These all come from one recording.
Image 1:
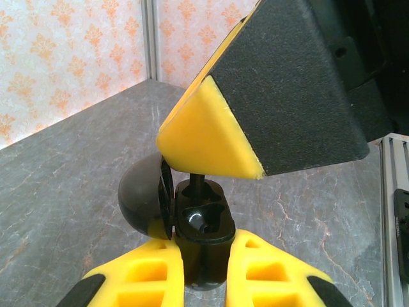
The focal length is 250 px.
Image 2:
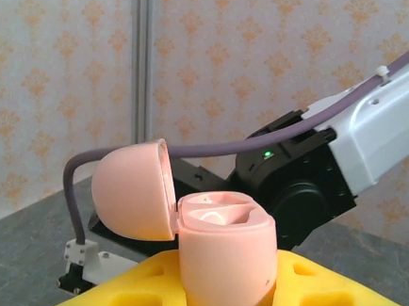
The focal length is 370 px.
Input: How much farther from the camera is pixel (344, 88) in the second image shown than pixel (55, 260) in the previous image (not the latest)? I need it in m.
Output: 0.365 m
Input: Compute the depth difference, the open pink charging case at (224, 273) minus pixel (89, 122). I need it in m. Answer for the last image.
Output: -0.765 m
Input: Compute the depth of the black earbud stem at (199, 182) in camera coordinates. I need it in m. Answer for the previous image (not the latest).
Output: 0.094 m
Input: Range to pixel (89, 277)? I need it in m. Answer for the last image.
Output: 0.311 m
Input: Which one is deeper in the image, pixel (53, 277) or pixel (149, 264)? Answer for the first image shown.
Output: pixel (53, 277)
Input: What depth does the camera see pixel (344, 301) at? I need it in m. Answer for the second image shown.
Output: 0.069 m
